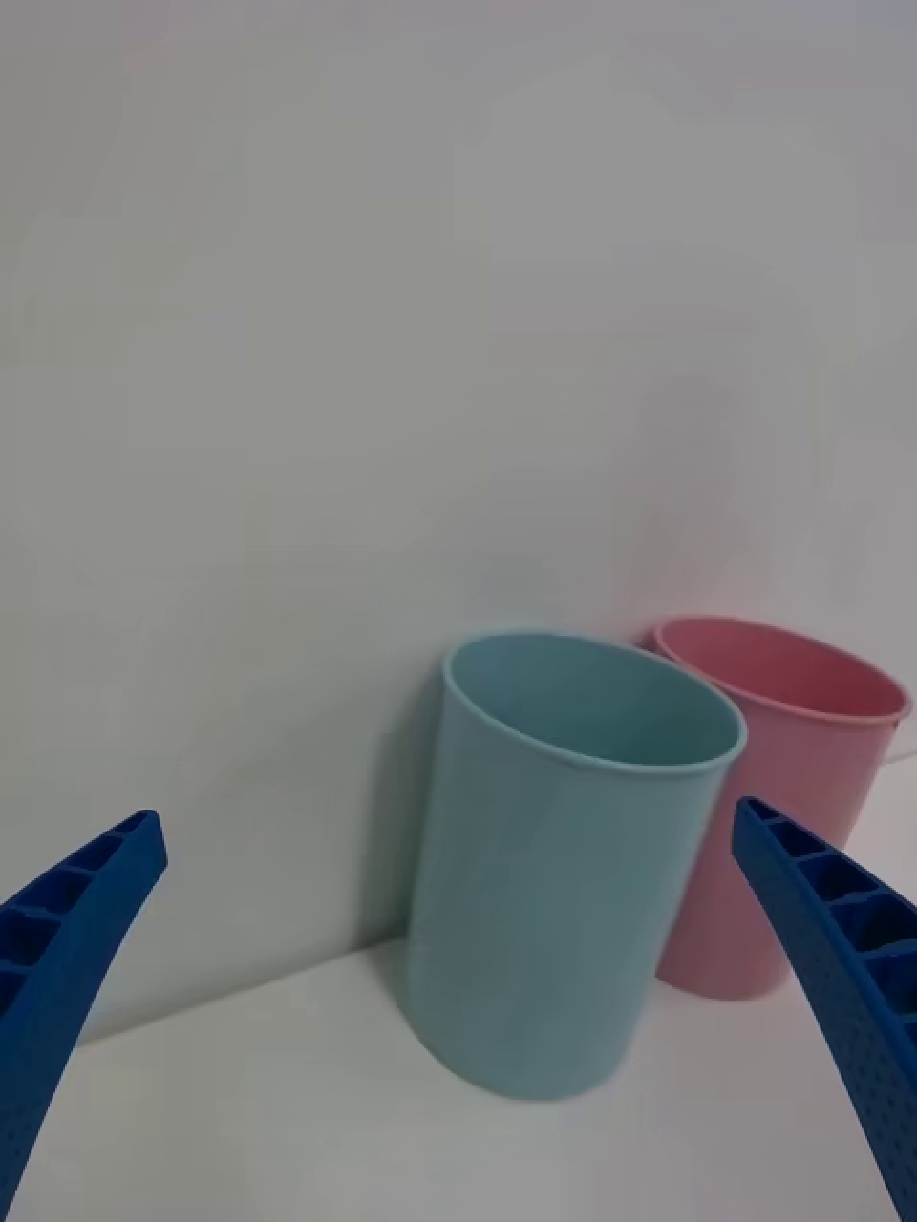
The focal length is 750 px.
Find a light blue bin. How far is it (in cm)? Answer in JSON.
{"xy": [564, 821], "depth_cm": 35.0}
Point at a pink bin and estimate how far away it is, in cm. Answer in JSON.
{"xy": [816, 732], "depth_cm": 43.4}
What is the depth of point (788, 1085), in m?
0.45
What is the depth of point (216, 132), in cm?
30.3
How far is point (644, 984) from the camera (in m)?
0.42
